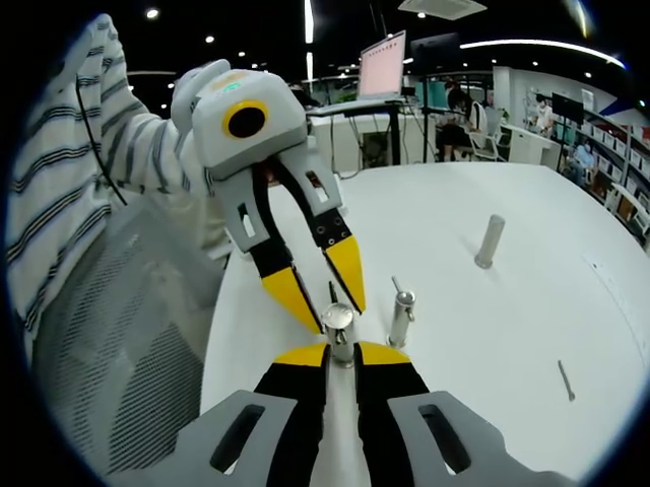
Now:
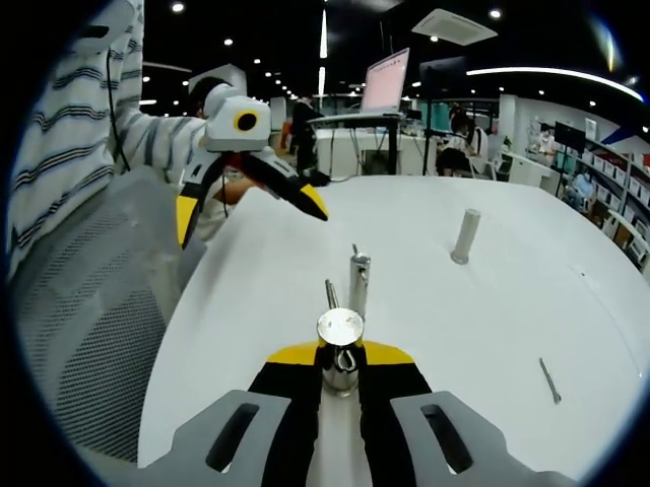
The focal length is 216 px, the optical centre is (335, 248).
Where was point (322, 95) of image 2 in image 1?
[312, 80]
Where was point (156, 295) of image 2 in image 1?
[182, 332]
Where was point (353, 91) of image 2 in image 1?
[343, 73]
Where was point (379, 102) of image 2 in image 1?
[378, 88]
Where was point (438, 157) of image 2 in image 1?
[437, 135]
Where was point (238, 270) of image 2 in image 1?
[263, 296]
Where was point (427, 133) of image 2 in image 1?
[424, 111]
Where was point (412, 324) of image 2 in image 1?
[446, 339]
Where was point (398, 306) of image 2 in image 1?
[431, 322]
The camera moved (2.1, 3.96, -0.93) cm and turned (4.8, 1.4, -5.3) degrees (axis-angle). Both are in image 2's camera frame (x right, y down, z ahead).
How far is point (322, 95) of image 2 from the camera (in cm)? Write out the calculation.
In image 1: (312, 80)
Lens distortion: too large to triangulate
Depth by eye ≈ 455.1 cm
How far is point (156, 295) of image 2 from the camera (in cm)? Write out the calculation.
In image 1: (182, 332)
Lens distortion: too large to triangulate
Depth by eye ≈ 18.6 cm
